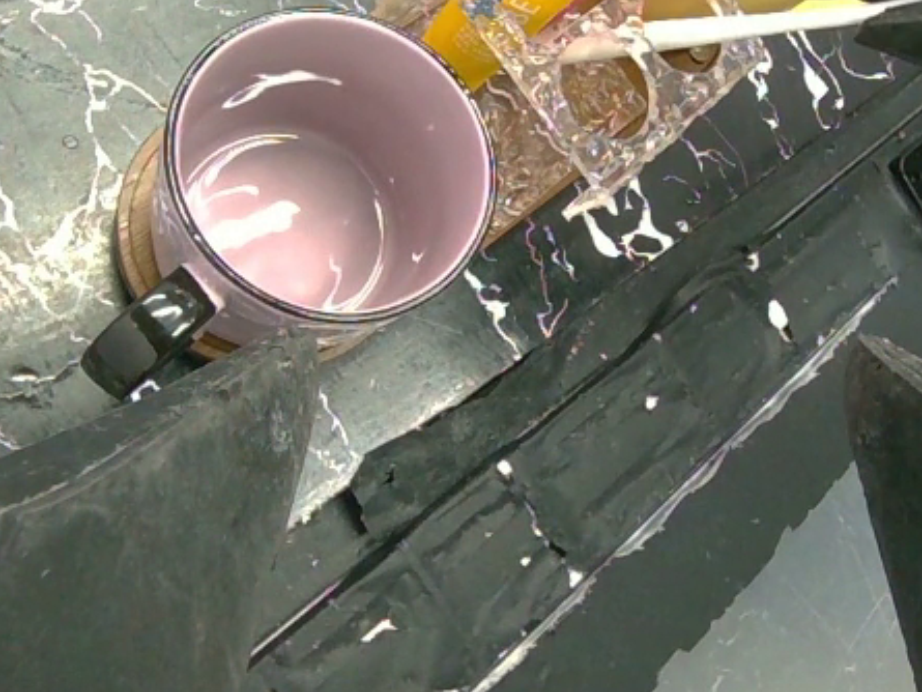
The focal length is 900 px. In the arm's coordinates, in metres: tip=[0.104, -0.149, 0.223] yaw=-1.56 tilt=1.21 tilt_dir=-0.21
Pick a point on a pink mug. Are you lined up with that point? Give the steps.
Pink mug: at (320, 185)
Going straight down, the gripper lands at: (281, 428)
Error right in the picture ≈ -0.004 m
Error up in the picture ≈ 0.081 m
Picture right, in the arm's axes = (cos(yaw), sin(yaw)) = (cos(-1.56), sin(-1.56)) = (0.011, -1.000)
Picture up, in the arm's axes = (-sin(yaw), cos(yaw)) = (1.000, 0.011)
Move = error right × picture right + error up × picture up = -0.004 × (0.011, -1.000) + 0.081 × (1.000, 0.011) = (0.081, 0.005) m
Goal = tip + move = (0.104, -0.149) + (0.081, 0.005) = (0.185, -0.144) m
Length of the move = √(0.081² + 0.005²) = 0.081 m
Lined up (within 0.02 m)? 0.081 ≥ 0.02, so no
